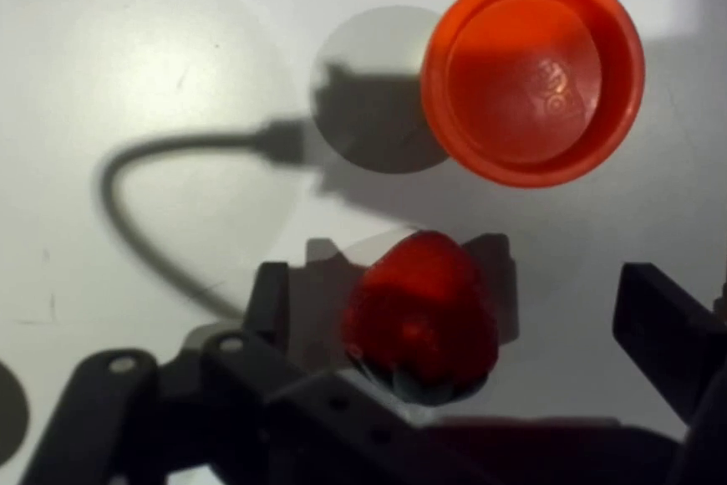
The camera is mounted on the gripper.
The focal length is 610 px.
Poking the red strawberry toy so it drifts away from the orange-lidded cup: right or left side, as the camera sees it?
Right
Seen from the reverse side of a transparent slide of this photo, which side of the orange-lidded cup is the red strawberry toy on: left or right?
Right
